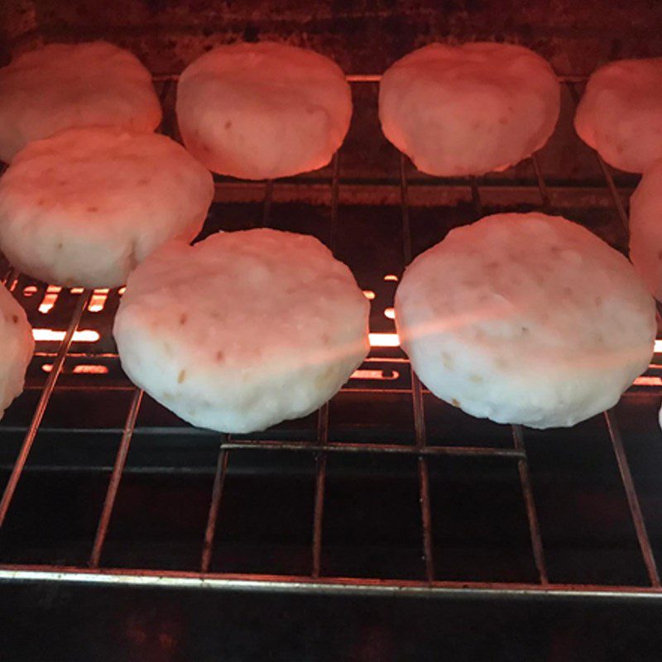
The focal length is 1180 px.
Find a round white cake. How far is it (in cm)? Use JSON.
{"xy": [525, 319], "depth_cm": 33.1}
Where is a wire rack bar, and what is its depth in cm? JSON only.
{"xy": [416, 398], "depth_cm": 35.2}
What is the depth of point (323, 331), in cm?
33.3
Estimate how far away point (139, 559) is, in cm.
36.1
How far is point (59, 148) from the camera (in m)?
0.384
